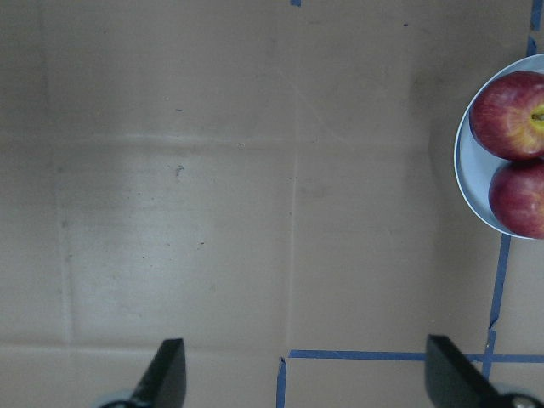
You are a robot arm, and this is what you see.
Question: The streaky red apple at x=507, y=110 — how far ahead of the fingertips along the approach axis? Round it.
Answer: 18 cm.

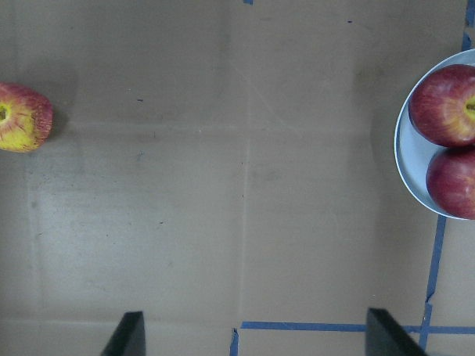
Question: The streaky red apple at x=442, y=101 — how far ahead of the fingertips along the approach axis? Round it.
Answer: 18 cm.

